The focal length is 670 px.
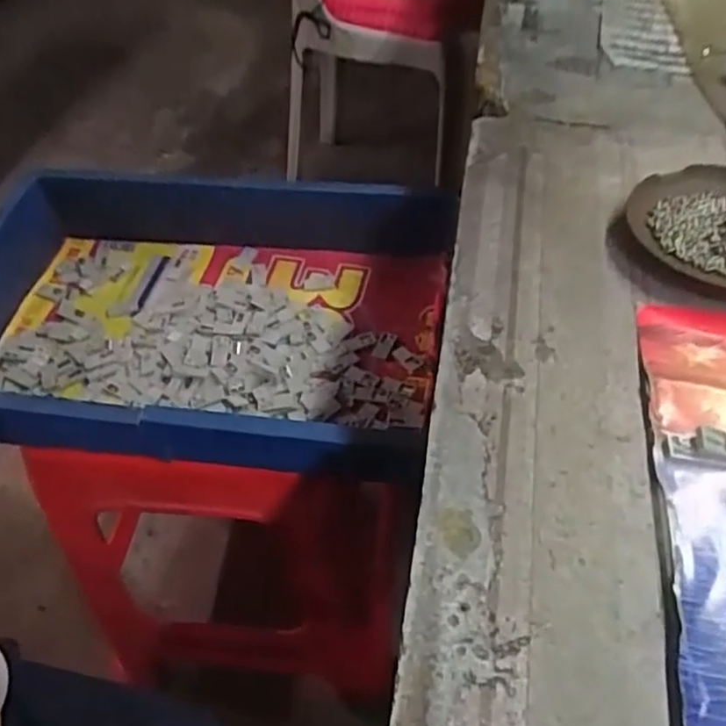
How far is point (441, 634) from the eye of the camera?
25.9 centimetres

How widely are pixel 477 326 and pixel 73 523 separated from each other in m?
0.442

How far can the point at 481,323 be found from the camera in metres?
0.374

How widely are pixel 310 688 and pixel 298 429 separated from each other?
1.636 feet

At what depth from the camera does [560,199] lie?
1.512 feet

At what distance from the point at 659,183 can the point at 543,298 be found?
0.125 meters

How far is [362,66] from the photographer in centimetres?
130.9

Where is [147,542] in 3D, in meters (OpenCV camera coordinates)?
(-0.340, 0.283, 1.034)

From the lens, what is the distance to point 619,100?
54.1cm

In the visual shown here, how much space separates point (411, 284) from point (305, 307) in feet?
0.351

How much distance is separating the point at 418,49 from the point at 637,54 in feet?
2.232

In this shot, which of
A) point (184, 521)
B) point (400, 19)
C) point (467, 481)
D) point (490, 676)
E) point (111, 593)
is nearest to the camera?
point (490, 676)

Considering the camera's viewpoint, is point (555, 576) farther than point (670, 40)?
No

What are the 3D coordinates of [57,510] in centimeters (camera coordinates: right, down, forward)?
(-27.9, 13.5, 60.1)

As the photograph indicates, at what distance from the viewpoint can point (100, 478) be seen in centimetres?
55.1

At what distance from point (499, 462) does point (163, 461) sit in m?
0.305

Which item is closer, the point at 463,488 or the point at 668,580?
the point at 668,580

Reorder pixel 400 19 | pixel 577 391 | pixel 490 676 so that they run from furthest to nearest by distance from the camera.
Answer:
1. pixel 400 19
2. pixel 577 391
3. pixel 490 676

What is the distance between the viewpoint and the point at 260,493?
0.538m

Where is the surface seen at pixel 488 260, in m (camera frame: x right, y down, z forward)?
(0.074, -0.060, 0.409)

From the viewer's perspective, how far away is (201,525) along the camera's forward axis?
3.333 ft

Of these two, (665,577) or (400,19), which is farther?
(400,19)

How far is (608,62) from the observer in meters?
0.576
